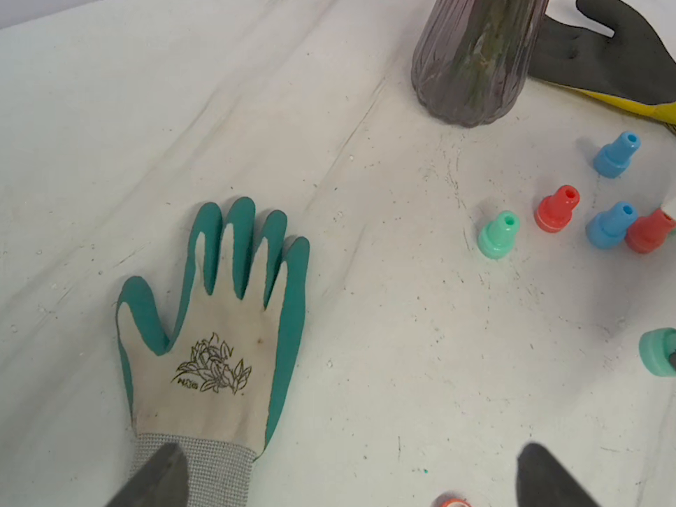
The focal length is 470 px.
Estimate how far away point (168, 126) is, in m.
0.409
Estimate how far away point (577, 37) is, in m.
0.481
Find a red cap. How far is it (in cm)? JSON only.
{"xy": [558, 205], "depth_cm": 37.4}
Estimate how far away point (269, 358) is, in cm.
31.6
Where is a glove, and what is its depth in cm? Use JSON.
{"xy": [208, 380], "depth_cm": 30.9}
